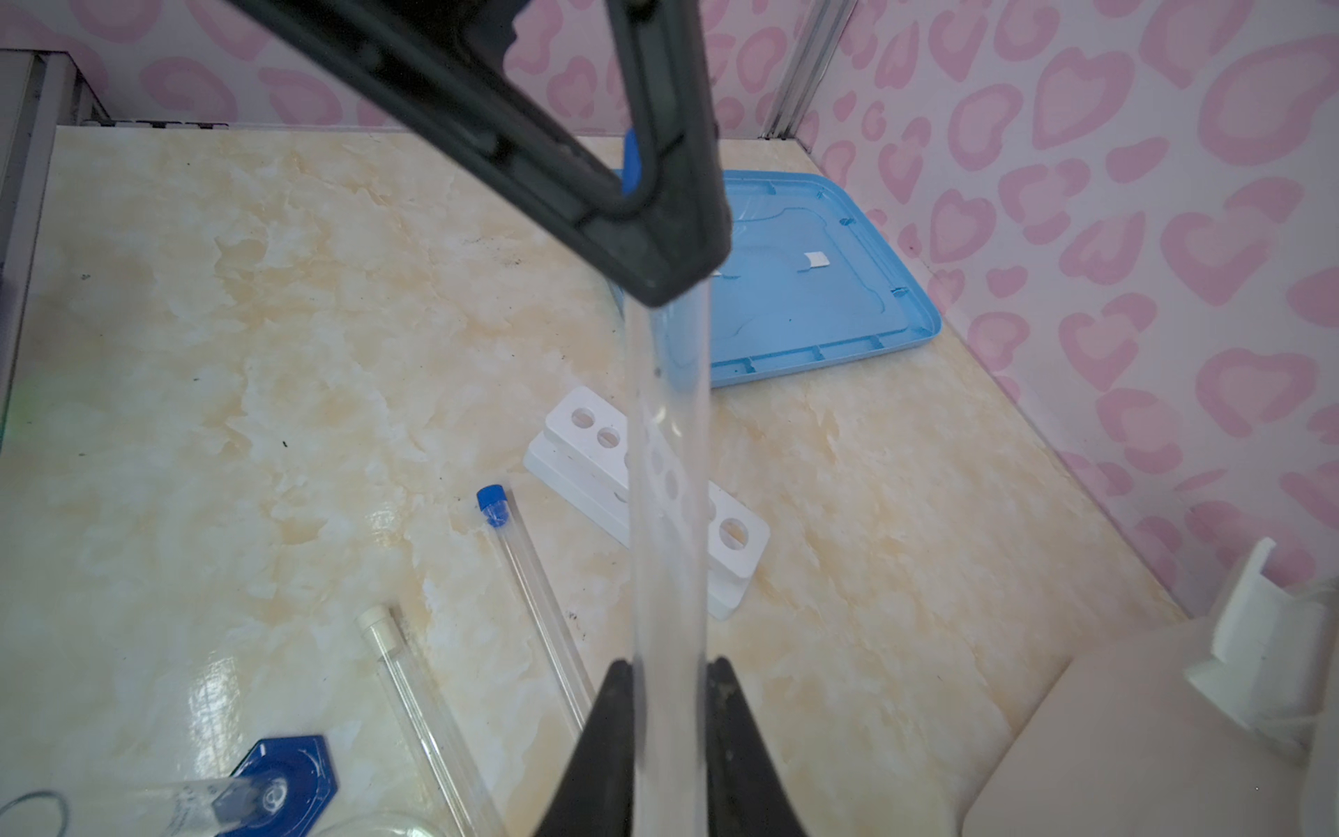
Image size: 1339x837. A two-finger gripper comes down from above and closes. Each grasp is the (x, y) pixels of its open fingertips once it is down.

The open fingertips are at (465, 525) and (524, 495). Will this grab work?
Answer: Yes

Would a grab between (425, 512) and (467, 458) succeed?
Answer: No

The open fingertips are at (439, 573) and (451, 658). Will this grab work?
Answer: No

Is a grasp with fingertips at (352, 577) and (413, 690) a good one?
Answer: Yes

